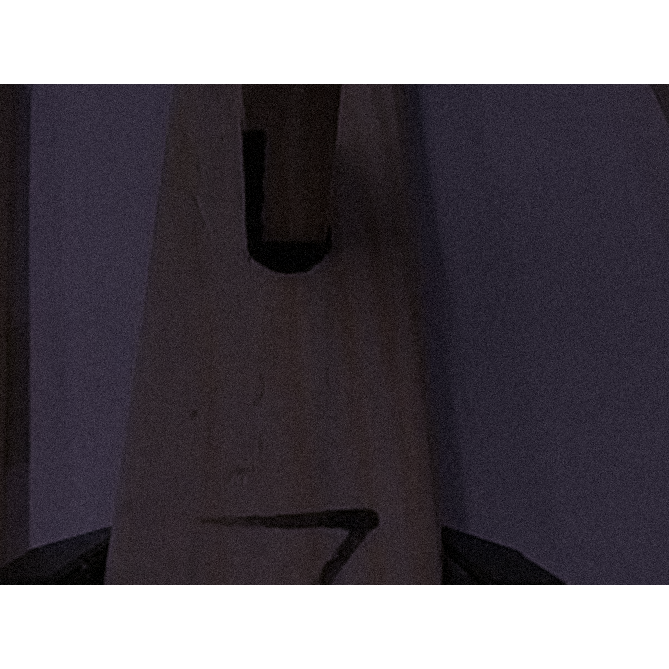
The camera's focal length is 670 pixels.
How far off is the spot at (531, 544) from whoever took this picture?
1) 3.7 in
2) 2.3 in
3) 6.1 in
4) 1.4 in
1) 3.7 in
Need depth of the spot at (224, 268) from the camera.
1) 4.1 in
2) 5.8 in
1) 4.1 in
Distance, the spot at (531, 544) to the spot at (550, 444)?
0.7 in
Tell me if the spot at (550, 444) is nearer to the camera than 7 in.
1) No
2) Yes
2) Yes
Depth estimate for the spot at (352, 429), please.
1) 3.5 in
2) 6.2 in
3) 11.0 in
1) 3.5 in
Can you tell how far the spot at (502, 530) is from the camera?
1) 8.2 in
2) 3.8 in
2) 3.8 in
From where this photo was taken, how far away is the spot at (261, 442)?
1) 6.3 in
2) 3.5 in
2) 3.5 in
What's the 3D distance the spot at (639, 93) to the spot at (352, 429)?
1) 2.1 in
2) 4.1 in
2) 4.1 in
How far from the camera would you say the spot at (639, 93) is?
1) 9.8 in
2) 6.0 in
2) 6.0 in
